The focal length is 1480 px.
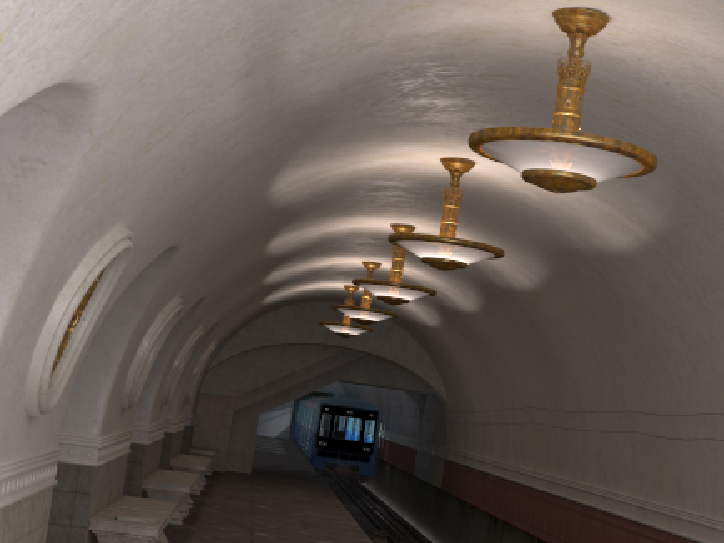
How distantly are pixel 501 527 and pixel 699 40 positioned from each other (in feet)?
58.7

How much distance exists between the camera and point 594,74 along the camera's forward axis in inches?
357

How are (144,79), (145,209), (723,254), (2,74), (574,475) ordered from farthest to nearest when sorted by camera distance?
(574,475) > (723,254) > (145,209) > (144,79) > (2,74)

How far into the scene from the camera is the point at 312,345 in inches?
1285

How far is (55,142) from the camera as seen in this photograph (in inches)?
252

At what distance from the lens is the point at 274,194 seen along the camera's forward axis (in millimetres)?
12876

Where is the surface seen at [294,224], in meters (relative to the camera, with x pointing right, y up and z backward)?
(-0.72, 0.50, -16.02)

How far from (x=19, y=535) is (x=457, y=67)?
12.9 feet

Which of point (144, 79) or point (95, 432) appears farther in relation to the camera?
point (95, 432)

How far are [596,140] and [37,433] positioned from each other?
4.00 meters

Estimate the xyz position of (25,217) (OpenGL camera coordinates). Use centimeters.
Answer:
(-150, 24, -677)

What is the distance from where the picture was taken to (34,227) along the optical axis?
6.80 metres

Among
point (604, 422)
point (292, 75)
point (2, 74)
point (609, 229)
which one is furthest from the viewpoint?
point (604, 422)

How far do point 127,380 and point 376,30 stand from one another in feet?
23.1

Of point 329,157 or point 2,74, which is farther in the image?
point 329,157

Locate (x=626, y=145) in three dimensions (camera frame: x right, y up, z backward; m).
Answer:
(1.33, 0.63, -7.43)

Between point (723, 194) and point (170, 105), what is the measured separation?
4519 mm

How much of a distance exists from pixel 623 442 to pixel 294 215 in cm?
471

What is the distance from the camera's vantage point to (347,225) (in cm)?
1760

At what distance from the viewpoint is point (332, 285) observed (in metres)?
27.2

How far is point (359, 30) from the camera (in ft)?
25.7

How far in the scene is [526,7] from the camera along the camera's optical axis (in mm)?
7855

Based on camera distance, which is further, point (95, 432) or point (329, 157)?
point (95, 432)
